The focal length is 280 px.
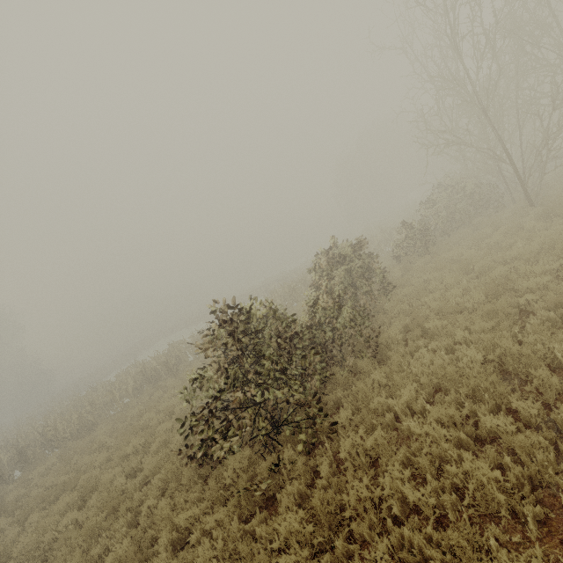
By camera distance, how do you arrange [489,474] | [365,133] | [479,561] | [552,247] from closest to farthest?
[479,561] < [489,474] < [552,247] < [365,133]

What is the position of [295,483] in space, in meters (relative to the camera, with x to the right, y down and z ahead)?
(0.25, 3.66, 5.10)

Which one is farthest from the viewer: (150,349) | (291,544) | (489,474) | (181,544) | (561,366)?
(150,349)

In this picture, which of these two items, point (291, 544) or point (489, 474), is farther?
point (291, 544)

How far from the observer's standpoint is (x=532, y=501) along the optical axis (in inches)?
134

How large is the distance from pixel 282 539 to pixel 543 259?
1020 centimetres

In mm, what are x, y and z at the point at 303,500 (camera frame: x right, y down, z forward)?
(392, 3980, 5125)

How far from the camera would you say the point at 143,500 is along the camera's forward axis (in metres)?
7.48

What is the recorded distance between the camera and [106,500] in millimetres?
7672

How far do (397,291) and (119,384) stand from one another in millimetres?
19054

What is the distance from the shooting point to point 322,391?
755 centimetres

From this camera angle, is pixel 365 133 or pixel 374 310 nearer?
pixel 374 310

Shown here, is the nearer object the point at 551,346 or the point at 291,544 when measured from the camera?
the point at 291,544

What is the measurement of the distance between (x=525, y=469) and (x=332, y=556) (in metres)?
2.85

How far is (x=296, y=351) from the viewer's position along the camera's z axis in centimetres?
729

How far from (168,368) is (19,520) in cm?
901

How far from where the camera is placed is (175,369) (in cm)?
1942

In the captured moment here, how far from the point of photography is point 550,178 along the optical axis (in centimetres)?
1739

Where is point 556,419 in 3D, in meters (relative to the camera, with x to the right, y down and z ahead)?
(3.90, 1.95, 3.99)

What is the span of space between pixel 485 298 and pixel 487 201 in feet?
40.5

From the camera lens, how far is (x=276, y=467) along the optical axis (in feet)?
18.6

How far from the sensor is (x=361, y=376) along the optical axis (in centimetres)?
746
